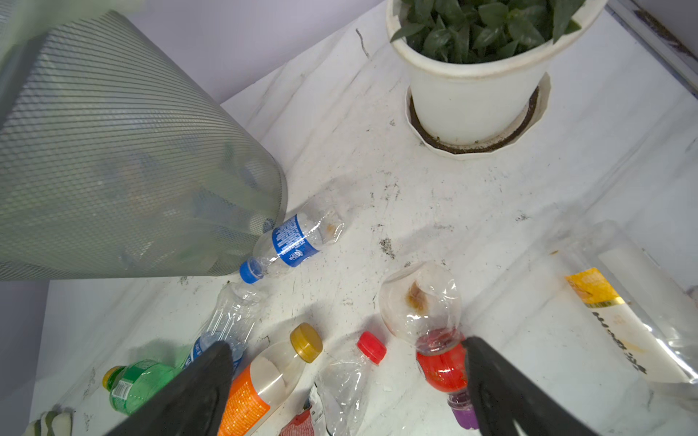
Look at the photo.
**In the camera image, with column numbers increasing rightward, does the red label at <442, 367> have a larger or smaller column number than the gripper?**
larger

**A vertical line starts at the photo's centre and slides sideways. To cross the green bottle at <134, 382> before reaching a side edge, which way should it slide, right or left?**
left

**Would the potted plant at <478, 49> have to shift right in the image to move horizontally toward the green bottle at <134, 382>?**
no

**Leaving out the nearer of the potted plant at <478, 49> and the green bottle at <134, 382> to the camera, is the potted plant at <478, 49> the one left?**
no

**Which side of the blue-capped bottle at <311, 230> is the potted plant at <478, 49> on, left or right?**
right

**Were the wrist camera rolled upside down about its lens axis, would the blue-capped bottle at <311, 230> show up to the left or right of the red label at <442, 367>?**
right

